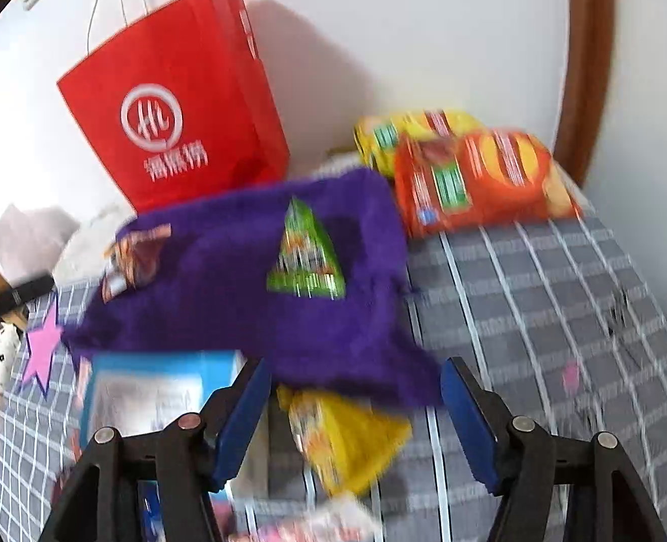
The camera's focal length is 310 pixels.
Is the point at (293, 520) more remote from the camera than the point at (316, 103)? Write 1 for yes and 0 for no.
0
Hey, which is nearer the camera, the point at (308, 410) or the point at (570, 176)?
The point at (308, 410).
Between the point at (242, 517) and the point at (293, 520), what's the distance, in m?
0.038 m.
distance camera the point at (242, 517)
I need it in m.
0.159 m.
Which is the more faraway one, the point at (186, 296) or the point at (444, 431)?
The point at (186, 296).
